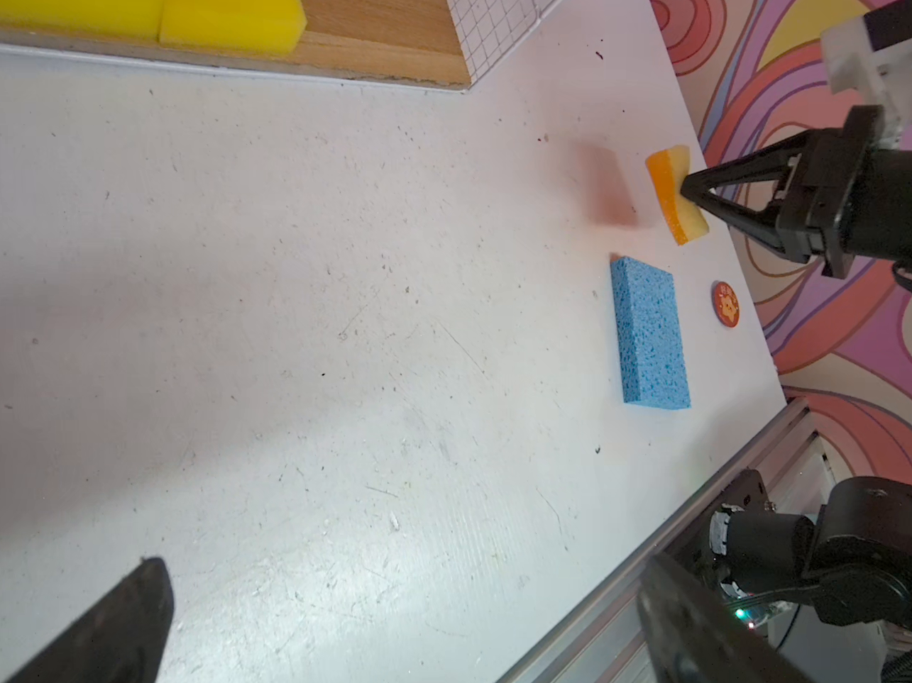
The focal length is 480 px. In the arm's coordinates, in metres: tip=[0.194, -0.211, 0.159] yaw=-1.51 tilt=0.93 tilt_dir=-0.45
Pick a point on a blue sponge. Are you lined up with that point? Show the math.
Blue sponge: pixel (643, 286)
Where the gripper would land if lowered straight down: (212, 530)
Offset right in the picture ≈ 0.343 m
Offset up in the picture ≈ 0.173 m
Picture right, in the arm's axes = (cos(yaw), sin(yaw)) = (cos(-1.51), sin(-1.51)) = (0.061, -0.998)
Picture up, in the arm's axes = (-sin(yaw), cos(yaw)) = (0.998, 0.061)
Move = offset right · picture right + offset up · picture up = 0.343 · (0.061, -0.998) + 0.173 · (0.998, 0.061) = (0.194, -0.332) m
New position = tip + move = (0.194, -0.211) + (0.194, -0.332) = (0.388, -0.543) m
Length of the move = √(0.194² + (-0.332)²) = 0.385 m
Lined up (within 0.02 m)? 0.385 ≥ 0.02, so no
